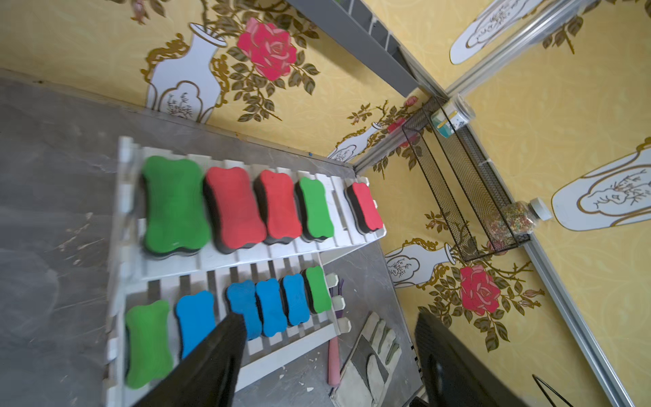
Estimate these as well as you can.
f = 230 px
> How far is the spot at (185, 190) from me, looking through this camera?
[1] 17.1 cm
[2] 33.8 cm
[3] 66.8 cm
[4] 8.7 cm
1
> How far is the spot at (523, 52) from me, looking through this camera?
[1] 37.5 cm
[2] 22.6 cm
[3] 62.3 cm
3
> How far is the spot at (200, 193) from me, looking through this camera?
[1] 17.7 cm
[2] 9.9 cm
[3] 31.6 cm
1
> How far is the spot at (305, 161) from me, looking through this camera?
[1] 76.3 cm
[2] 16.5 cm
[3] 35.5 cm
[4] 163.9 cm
1
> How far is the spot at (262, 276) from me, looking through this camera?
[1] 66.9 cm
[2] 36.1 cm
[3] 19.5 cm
2
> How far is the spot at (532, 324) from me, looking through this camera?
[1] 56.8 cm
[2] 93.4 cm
1
